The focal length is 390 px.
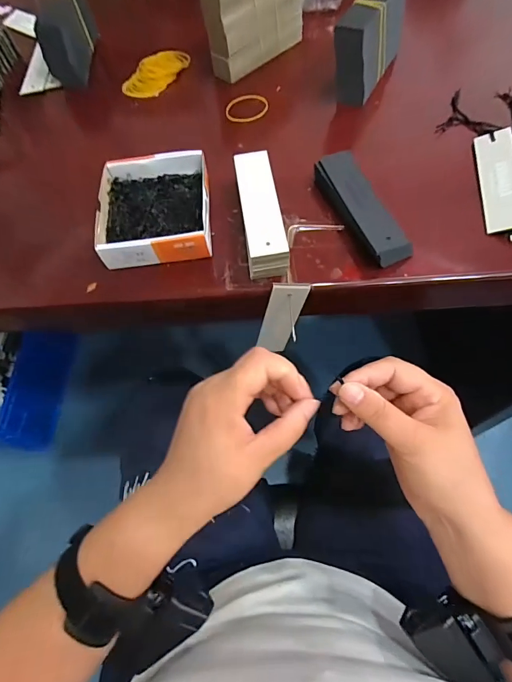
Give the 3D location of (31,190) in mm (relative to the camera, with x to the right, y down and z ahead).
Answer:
(-311, -208, 539)

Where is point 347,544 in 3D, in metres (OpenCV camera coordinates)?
(0.115, 0.257, 0.488)

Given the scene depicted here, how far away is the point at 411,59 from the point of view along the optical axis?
3.476 ft

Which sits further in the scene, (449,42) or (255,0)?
(449,42)

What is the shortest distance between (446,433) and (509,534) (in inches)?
2.72

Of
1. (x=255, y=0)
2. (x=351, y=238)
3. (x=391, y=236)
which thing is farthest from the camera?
(x=255, y=0)

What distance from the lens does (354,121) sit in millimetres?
462

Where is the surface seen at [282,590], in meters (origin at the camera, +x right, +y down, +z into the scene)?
(0.023, 0.216, 0.336)

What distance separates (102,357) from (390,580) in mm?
1049

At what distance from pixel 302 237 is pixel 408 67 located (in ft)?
3.402

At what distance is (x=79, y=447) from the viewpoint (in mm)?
1019

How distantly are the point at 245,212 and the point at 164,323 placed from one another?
85.7 cm

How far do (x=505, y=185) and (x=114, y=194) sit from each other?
37.1cm

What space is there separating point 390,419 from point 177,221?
0.258 m

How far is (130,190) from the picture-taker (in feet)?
1.255

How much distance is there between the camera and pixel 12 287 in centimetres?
57.7

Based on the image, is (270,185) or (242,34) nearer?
(270,185)

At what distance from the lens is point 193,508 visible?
0.788ft

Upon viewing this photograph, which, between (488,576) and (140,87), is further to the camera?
(140,87)

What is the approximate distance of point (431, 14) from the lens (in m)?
0.982

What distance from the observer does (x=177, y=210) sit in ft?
1.221

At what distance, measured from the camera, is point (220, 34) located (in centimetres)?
43.5

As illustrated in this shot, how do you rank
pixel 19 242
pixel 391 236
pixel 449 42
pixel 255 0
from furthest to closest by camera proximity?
pixel 449 42, pixel 19 242, pixel 255 0, pixel 391 236
